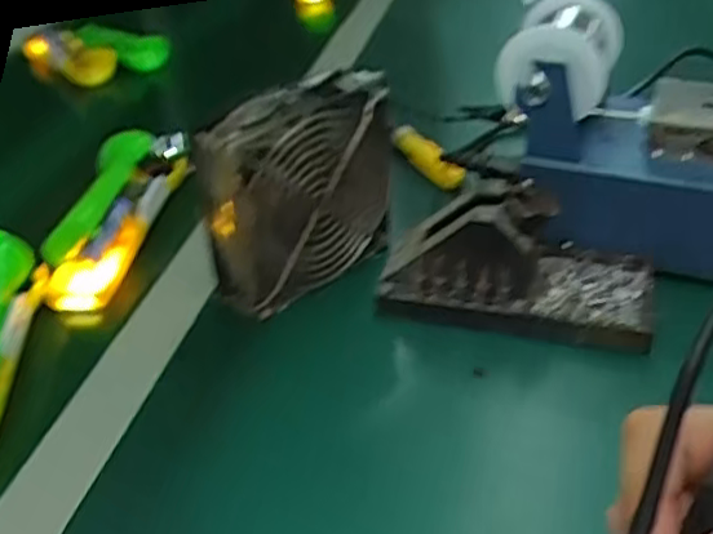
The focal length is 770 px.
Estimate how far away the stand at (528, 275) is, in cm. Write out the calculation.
Endpoints: (382, 272), (654, 313)
Actual size ≈ 16.7 cm
Size in the image = √((654 − 382)² + (313 − 272)²) = 275 px
Depth = focal length × actual size ÷ size in the image = 770 × 16.7 ÷ 275 = 46.8 cm
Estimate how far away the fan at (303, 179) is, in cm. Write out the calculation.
Endpoints: (279, 86), (279, 311)
Actual size ≈ 14.2 cm
Size in the image = 311 − 86 = 225 px
Depth = focal length × actual size ÷ size in the image = 770 × 14.2 ÷ 225 = 48.6 cm
